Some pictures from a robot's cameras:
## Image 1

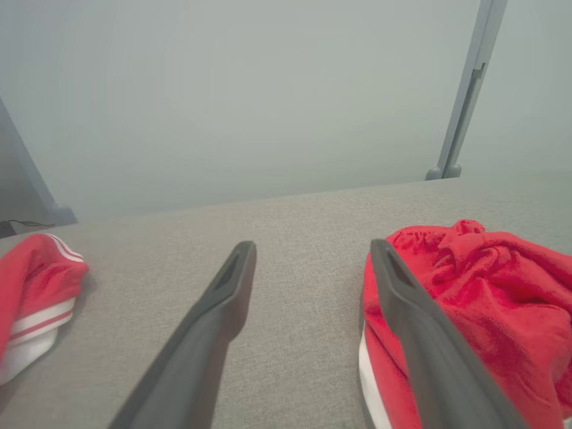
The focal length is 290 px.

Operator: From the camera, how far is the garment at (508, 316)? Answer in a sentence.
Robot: I'd say 5.5in.
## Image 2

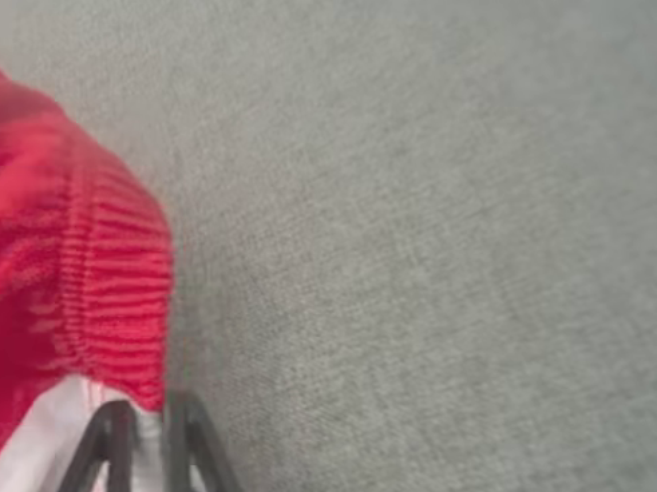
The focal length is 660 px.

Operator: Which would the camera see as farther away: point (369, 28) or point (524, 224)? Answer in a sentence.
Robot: Point (369, 28) is further.
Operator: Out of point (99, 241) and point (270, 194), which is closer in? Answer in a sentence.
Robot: The closer one is point (99, 241).
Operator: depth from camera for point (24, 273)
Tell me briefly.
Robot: 3.6in from the camera.
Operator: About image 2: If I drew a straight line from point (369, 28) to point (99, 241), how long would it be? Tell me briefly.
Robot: Best guess: 3.5in.
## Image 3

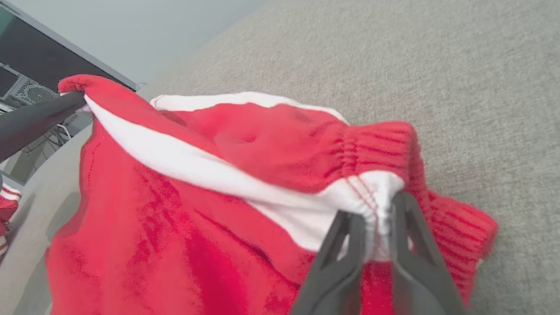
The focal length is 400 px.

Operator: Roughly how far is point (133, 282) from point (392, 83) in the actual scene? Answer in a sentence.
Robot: The distance is about 5.7in.
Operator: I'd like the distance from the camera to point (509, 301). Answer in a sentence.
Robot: It's roughly 3.9in from the lens.
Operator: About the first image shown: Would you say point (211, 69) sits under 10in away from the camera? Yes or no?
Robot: No
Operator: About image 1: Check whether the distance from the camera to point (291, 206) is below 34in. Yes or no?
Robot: Yes
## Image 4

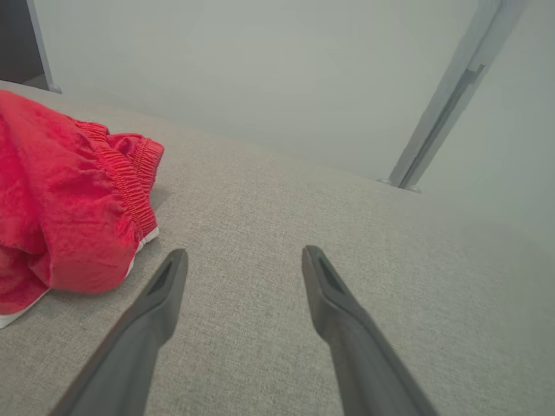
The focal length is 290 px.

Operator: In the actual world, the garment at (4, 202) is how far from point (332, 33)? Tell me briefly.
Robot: 24.5in
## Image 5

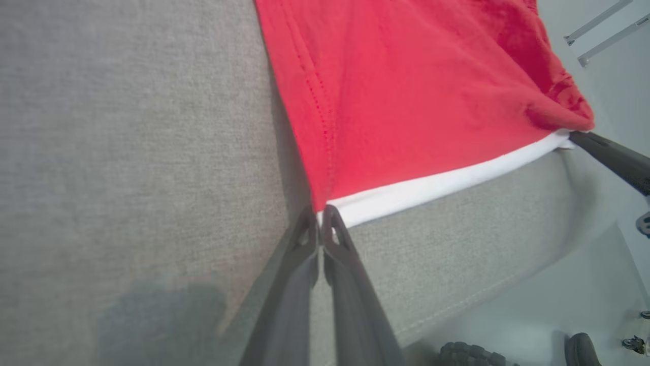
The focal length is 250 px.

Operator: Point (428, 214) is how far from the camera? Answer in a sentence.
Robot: It's roughly 6.1in from the lens.
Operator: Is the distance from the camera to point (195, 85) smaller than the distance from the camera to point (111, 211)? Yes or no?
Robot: No
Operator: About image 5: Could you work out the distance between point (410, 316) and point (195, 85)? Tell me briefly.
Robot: About 6.1in.
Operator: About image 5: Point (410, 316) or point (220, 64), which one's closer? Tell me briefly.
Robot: Point (220, 64), by the look of it.
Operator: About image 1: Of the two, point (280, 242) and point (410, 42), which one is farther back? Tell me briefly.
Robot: Looks like point (410, 42).
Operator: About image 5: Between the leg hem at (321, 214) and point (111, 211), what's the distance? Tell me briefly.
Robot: About 2.9in apart.
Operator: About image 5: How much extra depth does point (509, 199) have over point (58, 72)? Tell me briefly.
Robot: Roughly 4.8in.
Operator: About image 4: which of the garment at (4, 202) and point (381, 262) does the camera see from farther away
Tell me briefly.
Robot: Point (381, 262), I'd say.
